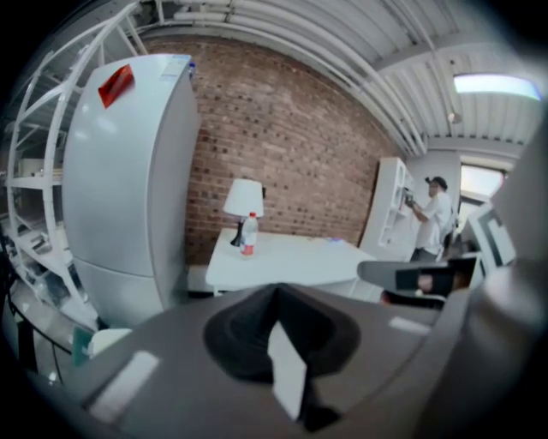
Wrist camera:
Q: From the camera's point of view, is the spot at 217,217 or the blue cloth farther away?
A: not in view
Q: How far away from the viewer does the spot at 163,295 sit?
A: 430 mm
